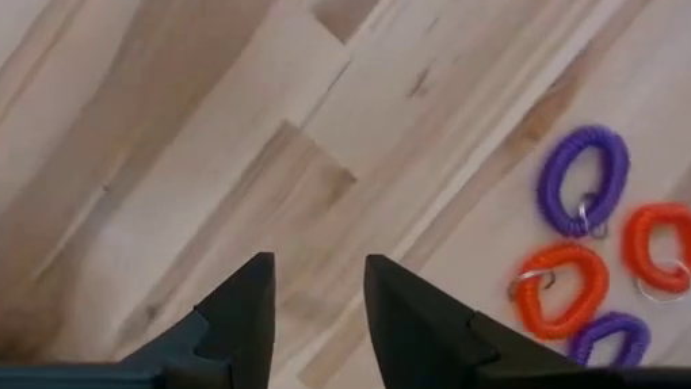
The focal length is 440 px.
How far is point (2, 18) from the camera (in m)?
0.165
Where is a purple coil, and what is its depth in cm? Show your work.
Pixel: (592, 136)
Opposite edges: (557, 231), (608, 129)
Size in pixels = √((608 − 557)² + (231 − 129)²) = 114 px
True size ≈ 5.7 cm
Distance = focal length × true size / size in pixels = 440 × 5.7 / 114 = 22.0 cm
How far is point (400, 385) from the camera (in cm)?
8.3
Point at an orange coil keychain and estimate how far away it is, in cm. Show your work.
Pixel: (565, 252)
Opposite edges: (520, 316), (602, 261)
Size in pixels = √((602 − 520)² + (316 − 261)²) = 99 px
True size ≈ 5.4 cm
Distance = focal length × true size / size in pixels = 440 × 5.4 / 99 = 24.0 cm
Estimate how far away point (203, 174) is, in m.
0.193
